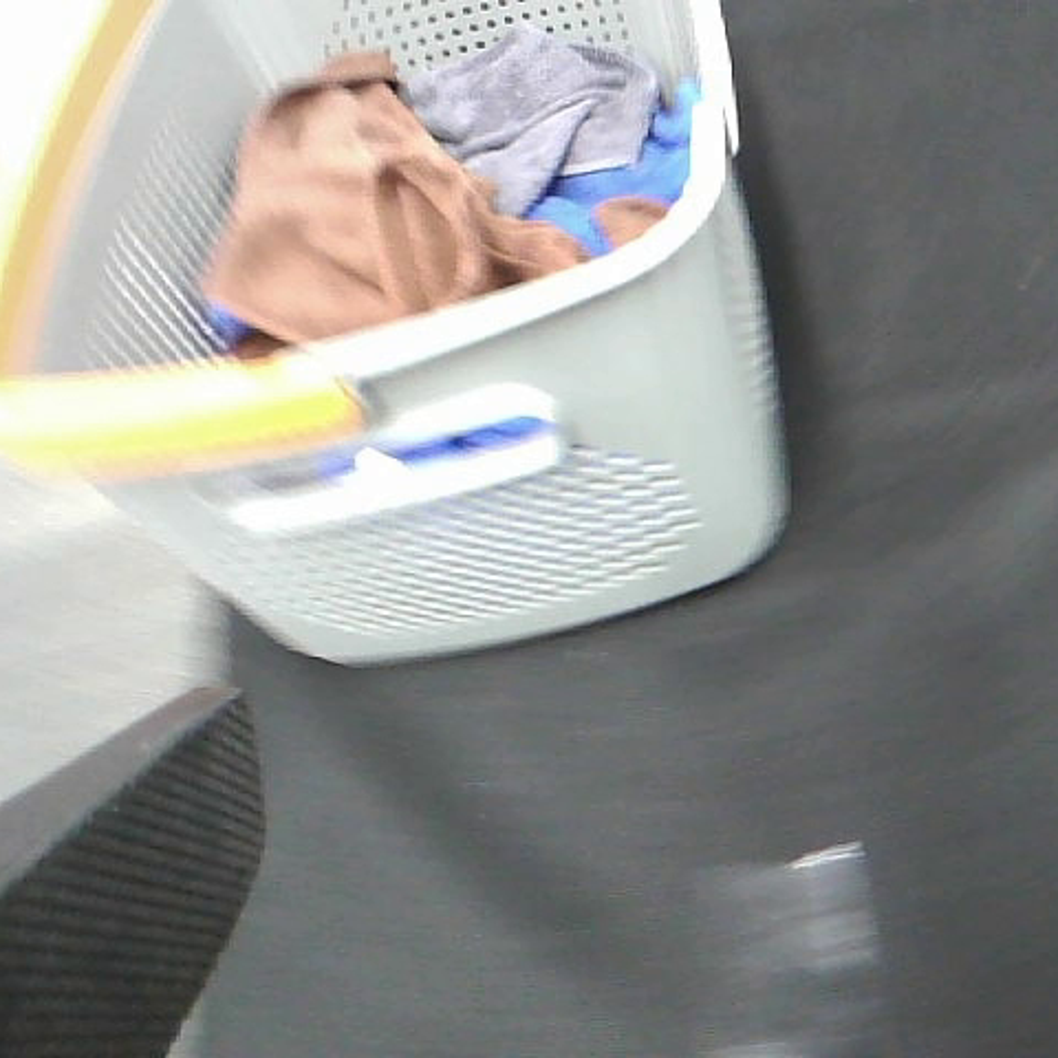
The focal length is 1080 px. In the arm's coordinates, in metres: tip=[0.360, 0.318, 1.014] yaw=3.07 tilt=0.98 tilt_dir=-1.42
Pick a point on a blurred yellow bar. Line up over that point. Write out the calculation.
Blurred yellow bar: at (168, 419)
Where the gripper would land: (938, 1049)
Gap right in the picture ≈ -0.182 m
Gap up in the picture ≈ 0.146 m
Picture right, in the arm's axes = (cos(yaw), sin(yaw)) = (cos(3.07), sin(3.07)) = (-0.997, 0.072)
Picture up, in the arm's axes = (-sin(yaw), cos(yaw)) = (-0.072, -0.997)
Move = gap right * picture right + gap up * picture up = -0.182 * (-0.997, 0.072) + 0.146 * (-0.072, -0.997) = (0.171, -0.159) m
Target = tip + move = (0.360, 0.318) + (0.171, -0.159) = (0.531, 0.159) m
Length of the move = sqrt(0.171^2 + (-0.159)^2) = 0.233 m
Lined up already (within 0.02 m)? 0.233 >= 0.02, so no
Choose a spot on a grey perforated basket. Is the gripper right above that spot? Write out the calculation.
Grey perforated basket: at (631, 441)
Where the gripper would land: (938, 1049)
Gap right in the picture ≈ -0.069 m
Gap up in the picture ≈ 0.168 m
Picture right, in the arm's axes = (cos(yaw), sin(yaw)) = (cos(3.07), sin(3.07)) = (-0.997, 0.072)
Picture up, in the arm's axes = (-sin(yaw), cos(yaw)) = (-0.072, -0.997)
Move = gap right * picture right + gap up * picture up = -0.069 * (-0.997, 0.072) + 0.168 * (-0.072, -0.997) = (0.057, -0.172) m
Target = tip + move = (0.360, 0.318) + (0.057, -0.172) = (0.417, 0.146) m
Length of the move = sqrt(0.057^2 + (-0.172)^2) = 0.181 m
Lined up (within 0.02 m)? 0.181 >= 0.02, so no
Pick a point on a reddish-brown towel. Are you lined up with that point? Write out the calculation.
Reddish-brown towel: at (355, 210)
Where the gripper would land: (938, 1049)
Gap right in the picture ≈ -0.204 m
Gap up in the picture ≈ 0.321 m
Picture right, in the arm's axes = (cos(yaw), sin(yaw)) = (cos(3.07), sin(3.07)) = (-0.997, 0.072)
Picture up, in the arm's axes = (-sin(yaw), cos(yaw)) = (-0.072, -0.997)
Move = gap right * picture right + gap up * picture up = -0.204 * (-0.997, 0.072) + 0.321 * (-0.072, -0.997) = (0.180, -0.335) m
Target = tip + move = (0.360, 0.318) + (0.180, -0.335) = (0.540, -0.017) m
Length of the move = sqrt(0.180^2 + (-0.335)^2) = 0.380 m
Lined up (within 0.02 m)? 0.380 >= 0.02, so no
